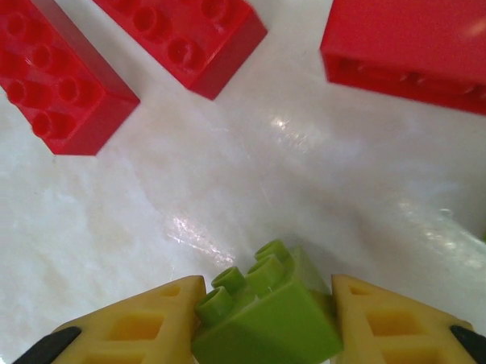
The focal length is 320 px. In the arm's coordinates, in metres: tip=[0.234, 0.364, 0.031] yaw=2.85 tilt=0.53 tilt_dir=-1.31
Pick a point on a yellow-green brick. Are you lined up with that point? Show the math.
Yellow-green brick: pixel (270, 316)
Going straight down, the gripper lands at: (260, 293)
Gap right in the picture ≈ 0.008 m
Gap up in the picture ≈ 0.001 m
Picture right, in the arm's axes = (cos(yaw), sin(yaw)) = (cos(2.85), sin(2.85)) = (-0.958, 0.287)
Picture up, in the arm's axes = (-sin(yaw), cos(yaw)) = (-0.287, -0.958)
Move = gap right * picture right + gap up * picture up = 0.008 * (-0.958, 0.287) + 0.001 * (-0.287, -0.958) = (-0.008, 0.001) m
Goal = tip + move = (0.234, 0.364) + (-0.008, 0.001) = (0.226, 0.365) m
Distance to move = sqrt((-0.008)^2 + 0.001^2) = 0.008 m
Lined up (within 0.02 m)? 0.008 < 0.02, so yes
